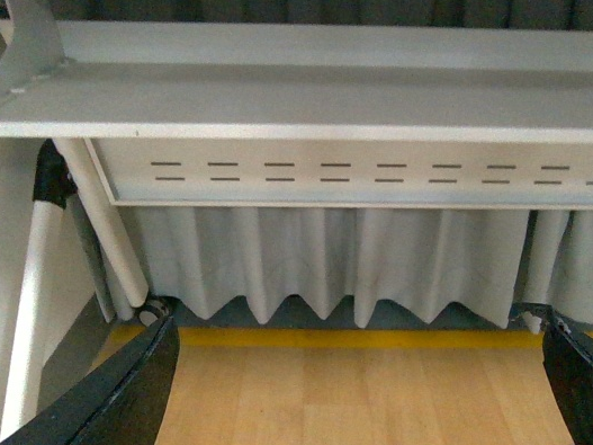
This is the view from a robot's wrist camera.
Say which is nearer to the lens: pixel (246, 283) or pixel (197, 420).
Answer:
pixel (197, 420)
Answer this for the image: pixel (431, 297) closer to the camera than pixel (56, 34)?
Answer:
no
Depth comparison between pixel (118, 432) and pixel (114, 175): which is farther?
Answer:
pixel (114, 175)
